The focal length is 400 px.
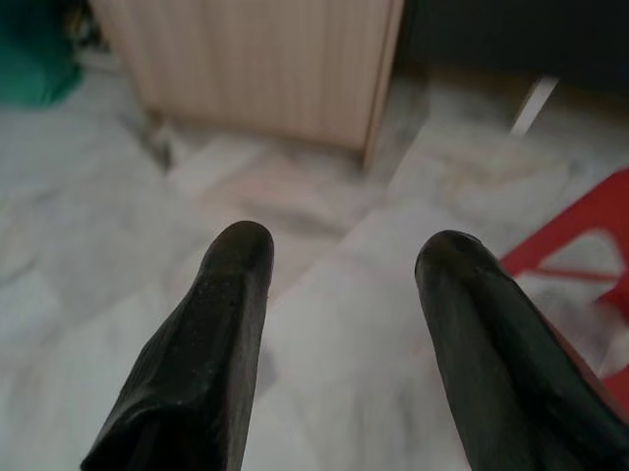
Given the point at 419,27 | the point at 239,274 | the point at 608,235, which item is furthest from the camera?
the point at 419,27

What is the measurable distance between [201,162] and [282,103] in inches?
10.60

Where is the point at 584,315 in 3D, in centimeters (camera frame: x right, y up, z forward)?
(55.6, -16.3, 83.0)

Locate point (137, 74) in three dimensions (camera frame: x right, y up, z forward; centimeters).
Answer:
(-40.6, 36.9, 90.0)

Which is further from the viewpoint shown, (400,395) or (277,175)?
(277,175)

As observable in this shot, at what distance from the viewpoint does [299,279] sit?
2.783 ft

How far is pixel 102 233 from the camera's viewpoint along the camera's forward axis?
0.893 meters

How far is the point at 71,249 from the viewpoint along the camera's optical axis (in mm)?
875

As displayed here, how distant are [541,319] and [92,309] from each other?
2.986 ft

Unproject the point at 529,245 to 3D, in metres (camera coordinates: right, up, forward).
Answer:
(0.324, -0.013, 0.609)

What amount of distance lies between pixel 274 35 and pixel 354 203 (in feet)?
1.305

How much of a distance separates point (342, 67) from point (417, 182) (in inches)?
13.98

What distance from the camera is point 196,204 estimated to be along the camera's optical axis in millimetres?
933

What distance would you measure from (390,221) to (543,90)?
19.49 inches

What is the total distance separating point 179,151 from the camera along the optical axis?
101.9 cm

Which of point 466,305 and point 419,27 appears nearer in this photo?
point 466,305

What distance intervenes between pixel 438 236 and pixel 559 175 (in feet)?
3.593

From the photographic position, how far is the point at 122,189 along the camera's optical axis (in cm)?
95.1

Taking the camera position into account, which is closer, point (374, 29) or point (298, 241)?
point (374, 29)

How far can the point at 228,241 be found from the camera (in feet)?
0.300

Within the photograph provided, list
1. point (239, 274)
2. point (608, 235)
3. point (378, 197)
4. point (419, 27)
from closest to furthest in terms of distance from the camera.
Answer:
1. point (239, 274)
2. point (608, 235)
3. point (419, 27)
4. point (378, 197)

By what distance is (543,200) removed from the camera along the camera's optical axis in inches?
38.04

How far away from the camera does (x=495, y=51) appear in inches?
33.10
